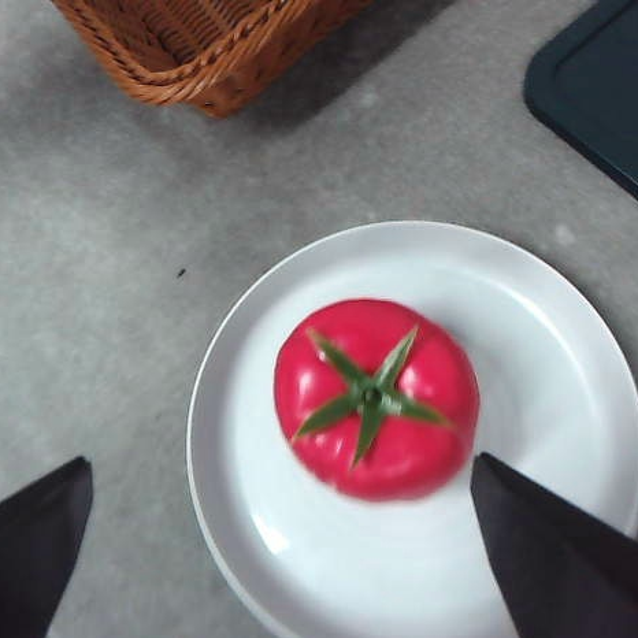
Distance from the jaw tips to the tomato at <377, 397> along the approach axis? Answer in m.
approx. 0.089m
0.3m forward along the gripper axis — would that still leave it short of the plate at <545, 356>?
no
Which side would I find the tomato at <377, 397> on relative to my fingers, left or right?
right
